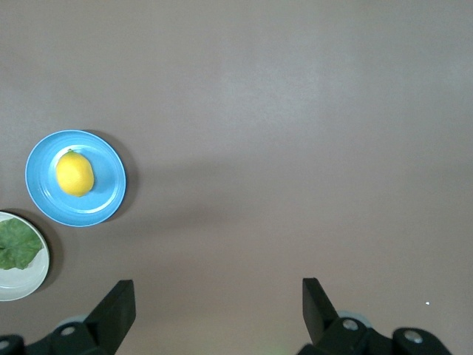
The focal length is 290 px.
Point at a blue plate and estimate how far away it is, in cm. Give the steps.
Pixel: (89, 210)
Edges: (25, 178), (125, 178)
Size in pixels = 125 − 25 = 100 px
Physical size ≈ 19.8 cm
Distance from the camera = focal length × physical size / size in pixels = 290 × 19.8 / 100 = 57.4 cm
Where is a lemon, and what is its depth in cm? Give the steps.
Pixel: (75, 174)
Edges: (59, 159), (89, 189)
Size in pixels = √((89 − 59)² + (189 − 159)²) = 42 px
Physical size ≈ 7.9 cm
Distance from the camera = focal length × physical size / size in pixels = 290 × 7.9 / 42 = 54.5 cm
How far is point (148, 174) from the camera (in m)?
0.60
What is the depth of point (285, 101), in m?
0.58
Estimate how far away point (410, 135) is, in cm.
59.8
